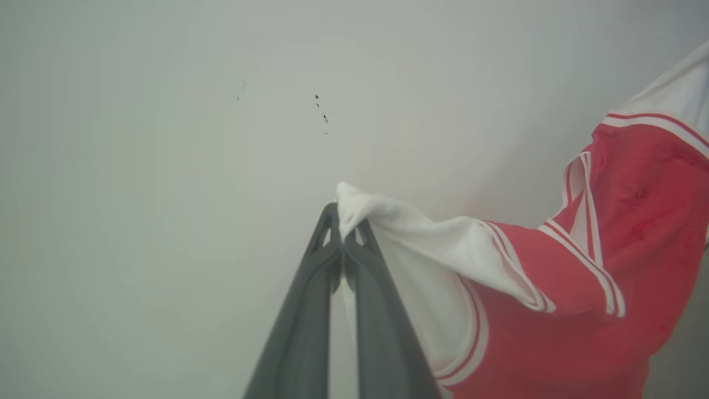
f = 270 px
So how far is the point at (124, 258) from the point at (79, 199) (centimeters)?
approx. 9 cm
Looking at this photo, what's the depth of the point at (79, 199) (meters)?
approx. 0.32 m
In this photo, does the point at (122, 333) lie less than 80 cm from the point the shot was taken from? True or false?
true
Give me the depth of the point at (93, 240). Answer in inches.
approx. 13 in
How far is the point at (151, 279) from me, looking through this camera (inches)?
approx. 14 in
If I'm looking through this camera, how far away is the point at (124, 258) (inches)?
approx. 13 in
